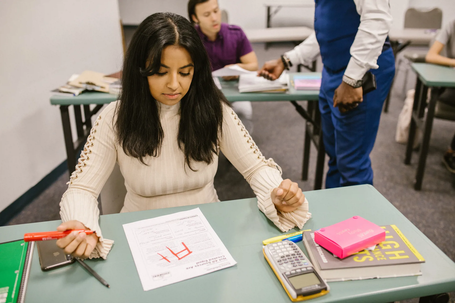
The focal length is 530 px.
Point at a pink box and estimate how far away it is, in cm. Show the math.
Pixel: (349, 236)
Endpoints: (314, 241), (384, 231)
Apparent span = √((384 − 314)² + (241 − 231)²) = 71 px
Physical span ≈ 15.4 cm
Distance from the camera = focal length × physical span ÷ apparent span = 530 × 15.4 ÷ 71 = 115.0 cm
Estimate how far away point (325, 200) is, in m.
1.387
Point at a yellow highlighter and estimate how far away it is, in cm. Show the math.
Pixel: (282, 237)
Endpoints: (262, 243), (310, 229)
Apparent span = √((310 − 262)² + (243 − 229)²) = 50 px
Physical span ≈ 11.5 cm
Distance from the camera = focal length × physical span ÷ apparent span = 530 × 11.5 ÷ 50 = 121.9 cm
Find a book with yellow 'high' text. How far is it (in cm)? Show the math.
Pixel: (367, 260)
Endpoints: (311, 261), (422, 257)
Apparent span = √((422 − 311)² + (261 − 257)²) = 111 px
Physical span ≈ 23.2 cm
Distance from the camera = focal length × physical span ÷ apparent span = 530 × 23.2 ÷ 111 = 110.8 cm
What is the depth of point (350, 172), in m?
2.046
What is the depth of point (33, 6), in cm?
259.0
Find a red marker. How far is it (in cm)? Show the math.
Pixel: (52, 235)
Endpoints: (23, 238), (93, 231)
Apparent span = √((93 − 23)² + (238 − 231)²) = 70 px
Physical span ≈ 14.8 cm
Distance from the camera = focal length × physical span ÷ apparent span = 530 × 14.8 ÷ 70 = 112.1 cm
